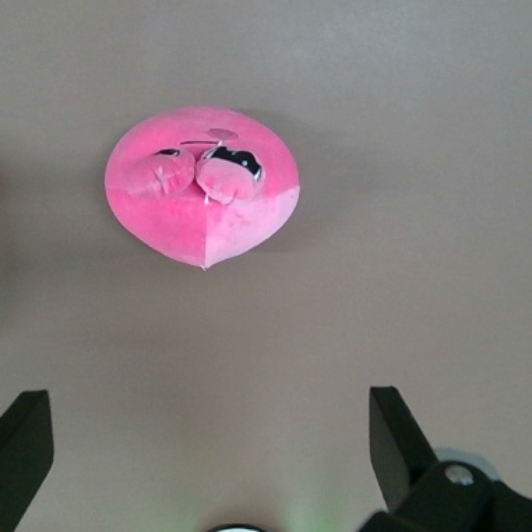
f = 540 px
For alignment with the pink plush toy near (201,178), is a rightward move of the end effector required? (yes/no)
no
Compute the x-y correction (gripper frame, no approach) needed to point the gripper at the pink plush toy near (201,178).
It's 22 mm left and 47 mm up.
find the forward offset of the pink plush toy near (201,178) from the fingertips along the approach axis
275 mm ahead.
